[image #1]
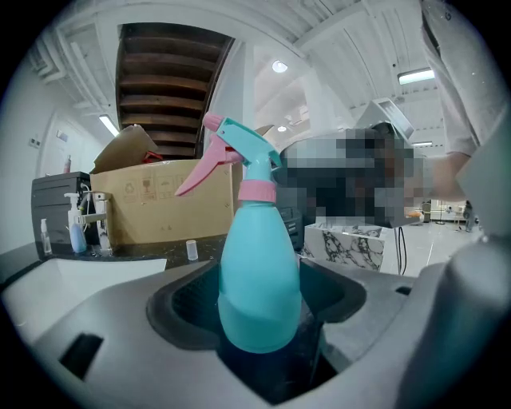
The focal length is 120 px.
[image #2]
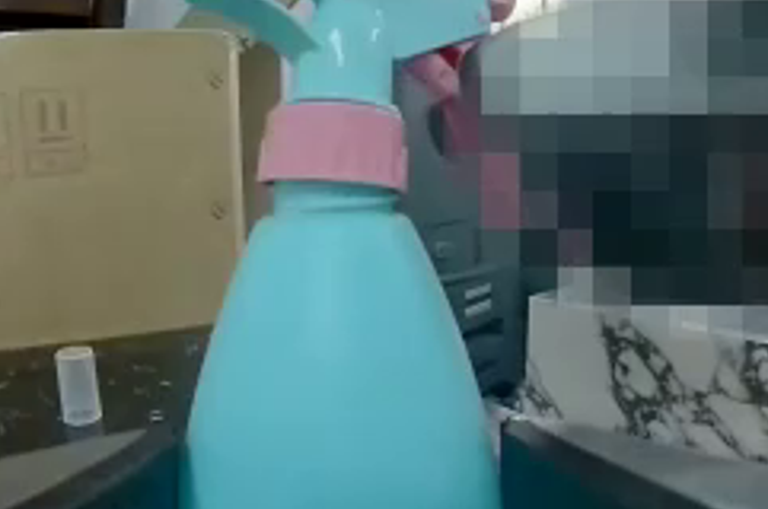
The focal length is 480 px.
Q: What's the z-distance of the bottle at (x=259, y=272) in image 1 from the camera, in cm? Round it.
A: around 7 centimeters
